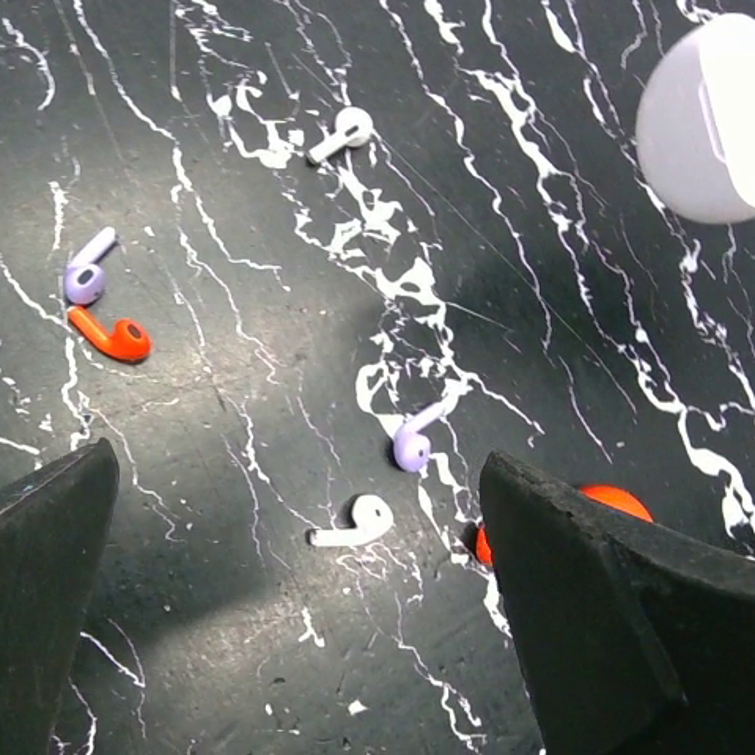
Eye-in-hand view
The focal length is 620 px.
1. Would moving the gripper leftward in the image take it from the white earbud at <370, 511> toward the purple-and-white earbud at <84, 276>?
yes
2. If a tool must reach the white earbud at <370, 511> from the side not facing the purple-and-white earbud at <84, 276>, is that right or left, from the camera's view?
right
